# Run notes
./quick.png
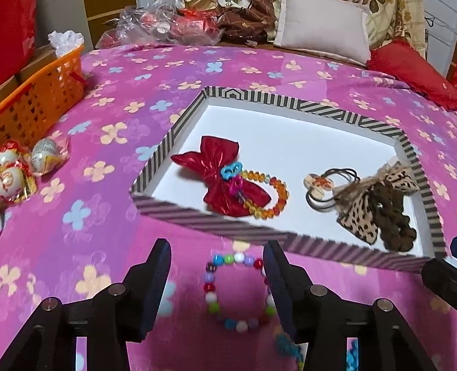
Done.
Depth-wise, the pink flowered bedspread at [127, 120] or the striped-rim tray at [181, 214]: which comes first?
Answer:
the striped-rim tray
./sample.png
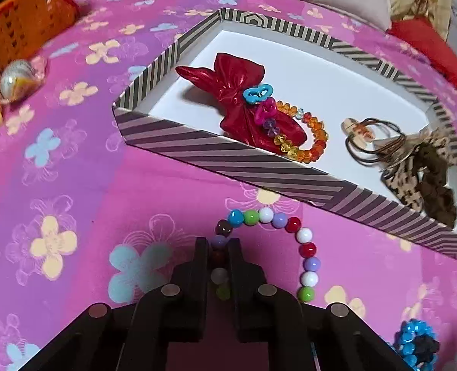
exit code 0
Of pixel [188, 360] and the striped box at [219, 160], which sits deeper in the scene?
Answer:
the striped box at [219, 160]
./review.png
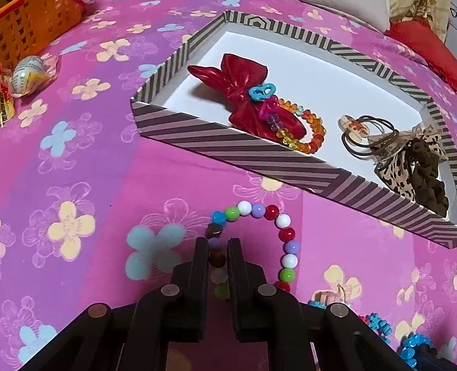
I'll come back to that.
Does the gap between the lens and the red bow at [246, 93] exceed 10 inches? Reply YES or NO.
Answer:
NO
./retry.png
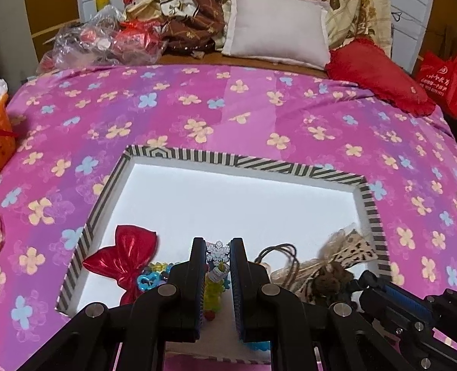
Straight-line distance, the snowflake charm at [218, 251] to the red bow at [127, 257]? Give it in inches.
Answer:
4.8 inches
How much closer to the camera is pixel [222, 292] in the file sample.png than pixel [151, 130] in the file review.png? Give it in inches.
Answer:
1.9 inches
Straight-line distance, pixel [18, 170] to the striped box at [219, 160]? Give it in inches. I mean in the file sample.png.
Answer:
6.6 inches
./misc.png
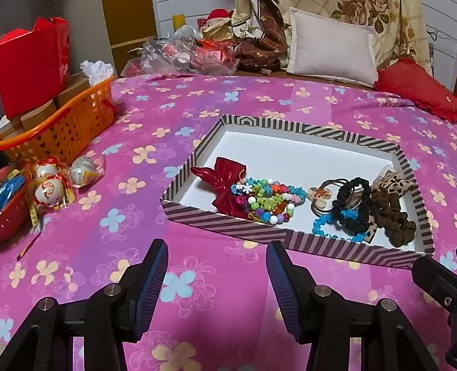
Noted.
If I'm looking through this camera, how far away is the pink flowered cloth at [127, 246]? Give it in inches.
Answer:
10.2 inches
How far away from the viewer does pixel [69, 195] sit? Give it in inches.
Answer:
12.7 inches
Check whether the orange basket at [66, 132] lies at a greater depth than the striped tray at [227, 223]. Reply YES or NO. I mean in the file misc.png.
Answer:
YES
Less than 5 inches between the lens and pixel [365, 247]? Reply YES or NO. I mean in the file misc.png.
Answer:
NO
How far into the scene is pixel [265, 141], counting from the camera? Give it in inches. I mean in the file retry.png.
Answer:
14.9 inches
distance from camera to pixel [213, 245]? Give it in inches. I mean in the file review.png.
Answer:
5.5 inches
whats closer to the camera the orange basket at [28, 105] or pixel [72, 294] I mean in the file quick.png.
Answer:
pixel [72, 294]
